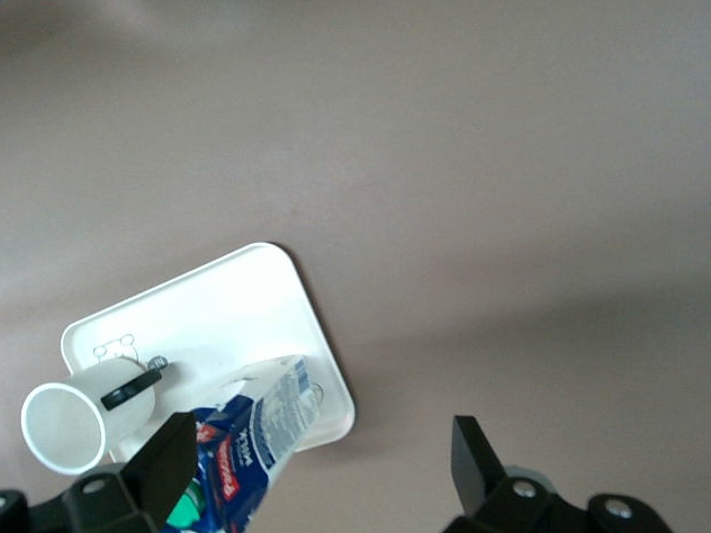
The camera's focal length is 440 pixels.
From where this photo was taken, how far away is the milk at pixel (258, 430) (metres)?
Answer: 0.352
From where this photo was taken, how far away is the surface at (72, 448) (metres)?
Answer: 0.464
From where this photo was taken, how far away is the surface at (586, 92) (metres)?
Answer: 0.366
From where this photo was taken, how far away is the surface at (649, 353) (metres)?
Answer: 0.387
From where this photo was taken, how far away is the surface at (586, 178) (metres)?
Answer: 0.376
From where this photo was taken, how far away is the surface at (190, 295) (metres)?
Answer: 0.471
